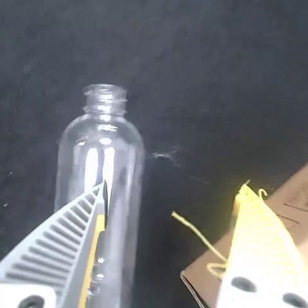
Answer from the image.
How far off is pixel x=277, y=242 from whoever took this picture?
3.8 in.
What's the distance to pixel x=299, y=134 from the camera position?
7.9 in.
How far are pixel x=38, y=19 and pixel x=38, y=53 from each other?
0.8 in.
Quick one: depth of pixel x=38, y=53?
6.5 in.
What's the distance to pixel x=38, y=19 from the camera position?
6.5 in.
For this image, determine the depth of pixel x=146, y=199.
7.2 in.
